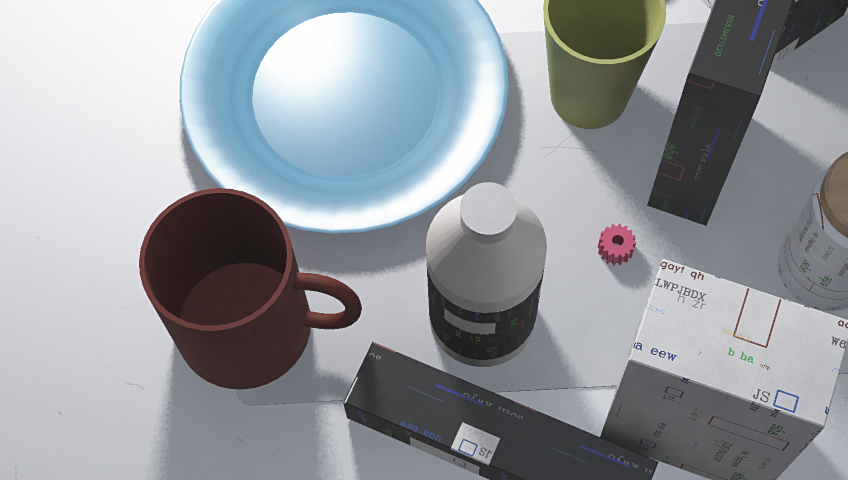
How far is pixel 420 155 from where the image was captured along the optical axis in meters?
0.938

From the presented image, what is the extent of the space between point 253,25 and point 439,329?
26.3 cm

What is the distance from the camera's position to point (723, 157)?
83.2cm

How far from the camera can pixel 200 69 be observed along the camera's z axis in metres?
0.955

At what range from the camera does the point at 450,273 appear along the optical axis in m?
0.777

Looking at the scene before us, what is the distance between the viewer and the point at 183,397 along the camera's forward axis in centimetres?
88.7

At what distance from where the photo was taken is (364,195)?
924 millimetres

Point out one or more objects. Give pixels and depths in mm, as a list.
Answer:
- box [717, 104]: 782 mm
- plate [344, 104]: 957 mm

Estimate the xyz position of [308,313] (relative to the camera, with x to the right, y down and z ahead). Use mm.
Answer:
(-71, 45, 871)

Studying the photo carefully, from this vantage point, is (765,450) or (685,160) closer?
(765,450)

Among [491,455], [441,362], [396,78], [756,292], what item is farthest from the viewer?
[396,78]

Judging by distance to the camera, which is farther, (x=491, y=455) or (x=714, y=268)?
(x=714, y=268)

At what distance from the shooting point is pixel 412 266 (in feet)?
3.004

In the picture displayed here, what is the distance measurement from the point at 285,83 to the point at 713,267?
1.019ft

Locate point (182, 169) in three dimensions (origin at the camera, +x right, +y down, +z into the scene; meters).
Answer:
(-0.161, -0.047, 0.947)

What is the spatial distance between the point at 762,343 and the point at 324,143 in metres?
0.348

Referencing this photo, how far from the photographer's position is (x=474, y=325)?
817 millimetres

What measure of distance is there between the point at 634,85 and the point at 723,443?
0.245 meters
